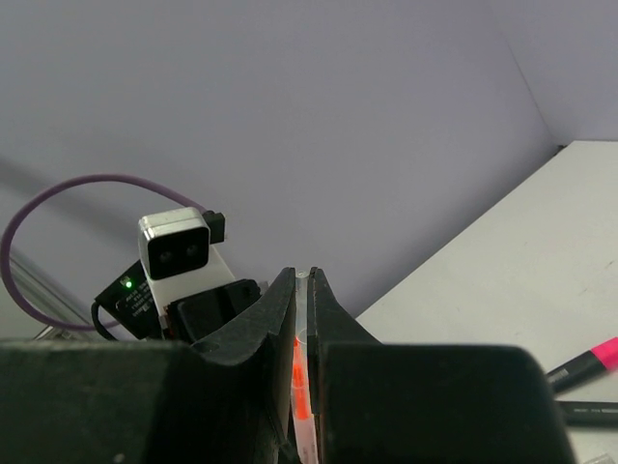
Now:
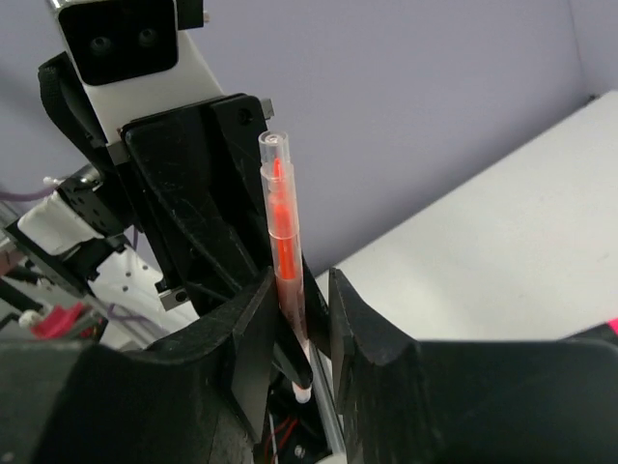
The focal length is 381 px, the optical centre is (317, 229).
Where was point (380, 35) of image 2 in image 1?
[366, 119]
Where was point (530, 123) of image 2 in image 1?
[510, 175]
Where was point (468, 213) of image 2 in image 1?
[464, 262]
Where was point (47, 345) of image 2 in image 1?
on the gripper
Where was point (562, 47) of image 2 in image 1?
[525, 110]
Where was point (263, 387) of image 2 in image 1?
on the gripper
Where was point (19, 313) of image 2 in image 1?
hidden
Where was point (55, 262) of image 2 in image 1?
moved
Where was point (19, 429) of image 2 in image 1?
on the gripper
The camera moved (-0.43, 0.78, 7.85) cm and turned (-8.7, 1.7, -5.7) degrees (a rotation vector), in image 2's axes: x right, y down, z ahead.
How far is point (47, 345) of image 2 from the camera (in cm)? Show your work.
Match in image 1: it moves with the camera, so can't triangulate
Depth ≈ 3.4 cm
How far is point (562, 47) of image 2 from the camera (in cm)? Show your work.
Match in image 1: (525, 110)
Lens distortion: small
Corrected for the turn = (525, 110) rotated by (8.7, -1.7, 5.7) degrees = (536, 68)
Parallax in x = 536 - 562 = -26 px
Pixels from centre = 536 - 317 = 219 px
Depth = (focal length × move right - pixels from centre × move ahead) / parallax = (381 × (-0.43) - 219 × 7.85) / (-26) = (-163.83 - 1719.15) / (-26) = -1882.98 / (-26) = 72.4 cm
